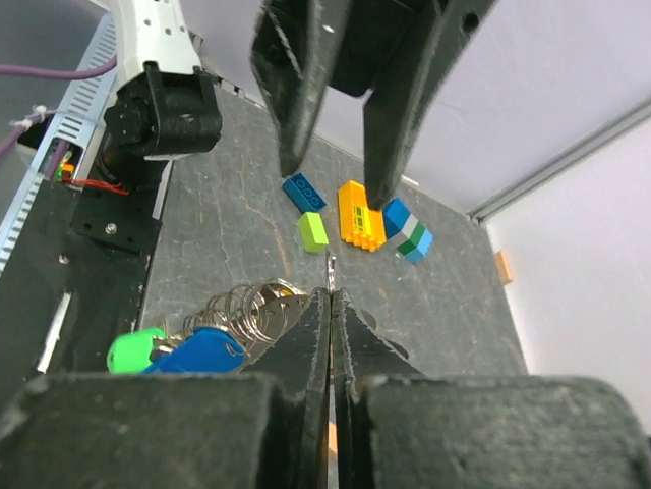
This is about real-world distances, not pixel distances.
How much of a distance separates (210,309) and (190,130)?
0.185 metres

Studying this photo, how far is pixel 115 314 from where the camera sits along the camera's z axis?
0.411 m

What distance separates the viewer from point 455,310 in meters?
0.760

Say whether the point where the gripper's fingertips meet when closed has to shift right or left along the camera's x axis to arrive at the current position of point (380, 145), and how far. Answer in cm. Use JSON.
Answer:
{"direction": "right", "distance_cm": 2.1}

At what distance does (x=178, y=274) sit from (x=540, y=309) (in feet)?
2.335

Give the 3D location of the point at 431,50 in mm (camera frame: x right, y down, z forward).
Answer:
(41, -75, 169)

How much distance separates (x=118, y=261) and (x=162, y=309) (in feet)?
0.208

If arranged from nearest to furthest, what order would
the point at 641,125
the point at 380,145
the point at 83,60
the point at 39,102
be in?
1. the point at 380,145
2. the point at 39,102
3. the point at 83,60
4. the point at 641,125

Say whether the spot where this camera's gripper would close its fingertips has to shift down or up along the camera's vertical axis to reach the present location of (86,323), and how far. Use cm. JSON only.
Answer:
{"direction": "down", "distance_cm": 5.2}

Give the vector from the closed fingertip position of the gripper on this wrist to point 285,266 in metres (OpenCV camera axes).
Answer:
(-0.054, 0.011, 0.420)

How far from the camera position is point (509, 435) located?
30mm

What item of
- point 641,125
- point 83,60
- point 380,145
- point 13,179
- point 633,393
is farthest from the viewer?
point 641,125

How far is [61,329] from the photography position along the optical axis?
1.234 feet

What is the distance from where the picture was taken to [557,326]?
825 mm

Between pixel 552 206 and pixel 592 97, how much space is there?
226 millimetres

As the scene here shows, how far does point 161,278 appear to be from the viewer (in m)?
0.458

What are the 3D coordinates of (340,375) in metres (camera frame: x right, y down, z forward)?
(0.003, 0.023, 0.078)

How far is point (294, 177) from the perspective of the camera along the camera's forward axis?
25.06 inches

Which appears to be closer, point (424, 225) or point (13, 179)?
point (13, 179)

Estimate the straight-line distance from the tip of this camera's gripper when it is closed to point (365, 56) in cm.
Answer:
12.2

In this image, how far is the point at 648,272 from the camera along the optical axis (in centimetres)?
72.5

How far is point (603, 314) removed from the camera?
763 millimetres

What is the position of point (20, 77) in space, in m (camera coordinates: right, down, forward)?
(-0.321, -0.175, 0.468)

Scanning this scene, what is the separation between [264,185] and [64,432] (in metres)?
0.600

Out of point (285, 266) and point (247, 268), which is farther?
point (285, 266)

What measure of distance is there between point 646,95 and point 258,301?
2.625 feet

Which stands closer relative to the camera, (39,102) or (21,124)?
(21,124)
